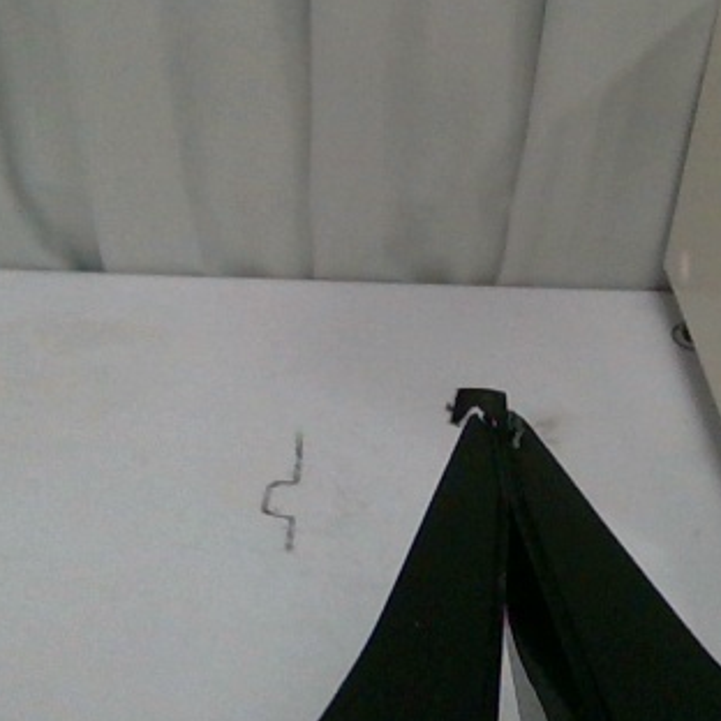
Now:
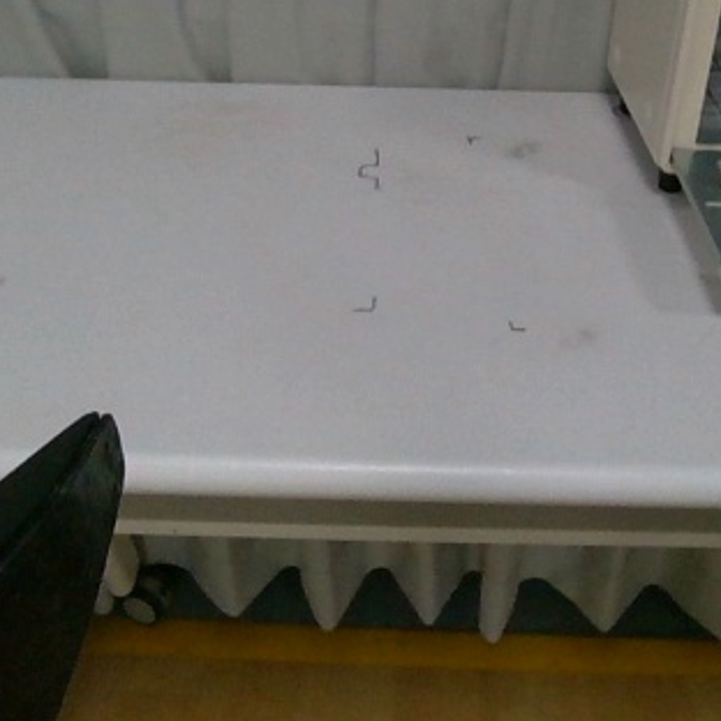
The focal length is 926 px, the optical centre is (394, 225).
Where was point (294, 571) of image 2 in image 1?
hidden
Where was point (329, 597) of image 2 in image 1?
hidden
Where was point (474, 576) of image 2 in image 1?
hidden
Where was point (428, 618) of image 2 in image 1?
hidden
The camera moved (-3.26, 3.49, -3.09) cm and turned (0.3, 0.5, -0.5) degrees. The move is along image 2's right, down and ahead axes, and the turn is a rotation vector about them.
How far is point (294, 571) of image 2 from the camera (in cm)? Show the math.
Same point in image 1: hidden, so can't triangulate
Estimated depth ≈ 97.0 cm
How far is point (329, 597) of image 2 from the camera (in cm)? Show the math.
Same point in image 1: hidden, so can't triangulate
Estimated depth ≈ 94.0 cm
